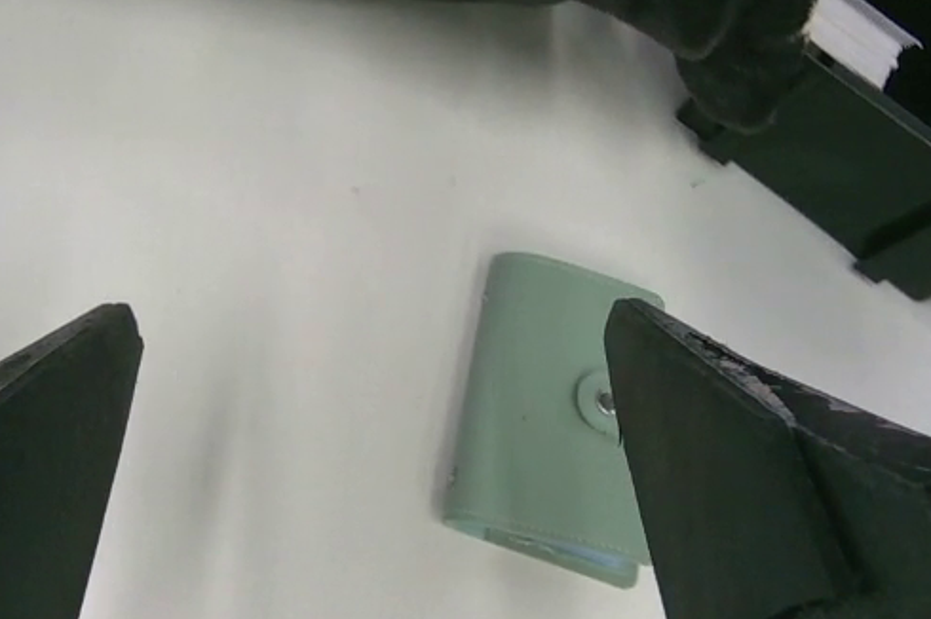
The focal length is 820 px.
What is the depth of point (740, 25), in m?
0.309
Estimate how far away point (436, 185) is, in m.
0.343
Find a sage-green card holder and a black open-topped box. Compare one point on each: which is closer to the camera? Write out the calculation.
Sage-green card holder: at (540, 483), depth ≈ 28.9 cm
Black open-topped box: at (911, 160), depth ≈ 33.1 cm
Compare the depths: 28.9 < 33.1
Closer to the camera: sage-green card holder
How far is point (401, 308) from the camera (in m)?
0.314
